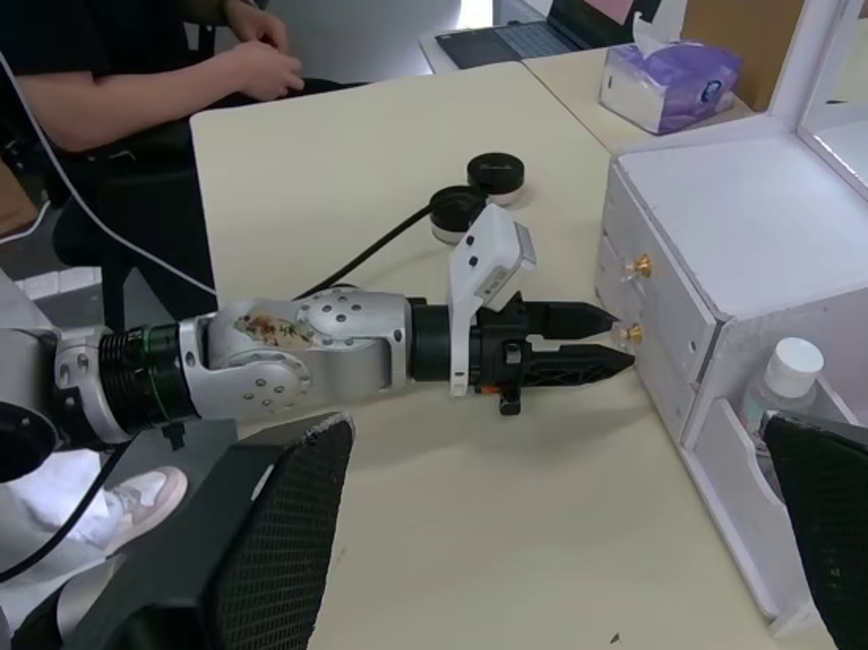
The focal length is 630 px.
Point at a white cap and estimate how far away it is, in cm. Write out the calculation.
Pixel: (797, 362)
Opposite edges: (781, 394), (807, 340)
Size in pixels = √((807 − 781)² + (394 − 340)²) = 60 px
Physical size ≈ 2.8 cm
Depth = focal length × physical size ÷ size in pixels = 630 × 2.8 ÷ 60 = 29.4 cm
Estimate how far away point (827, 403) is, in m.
0.286
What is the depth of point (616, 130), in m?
0.651
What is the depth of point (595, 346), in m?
0.382
